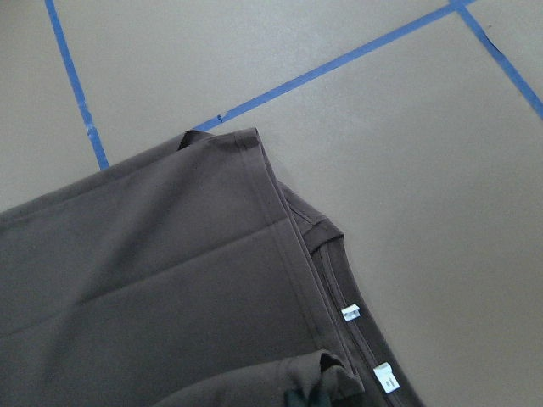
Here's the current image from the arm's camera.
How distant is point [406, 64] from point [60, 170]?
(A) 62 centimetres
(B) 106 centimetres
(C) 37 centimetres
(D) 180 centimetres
(C) 37 centimetres
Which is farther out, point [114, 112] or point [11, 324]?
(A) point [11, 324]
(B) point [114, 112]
(B) point [114, 112]
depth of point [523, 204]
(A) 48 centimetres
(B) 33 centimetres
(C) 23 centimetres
(B) 33 centimetres
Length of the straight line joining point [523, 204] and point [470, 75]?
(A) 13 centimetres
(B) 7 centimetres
(A) 13 centimetres
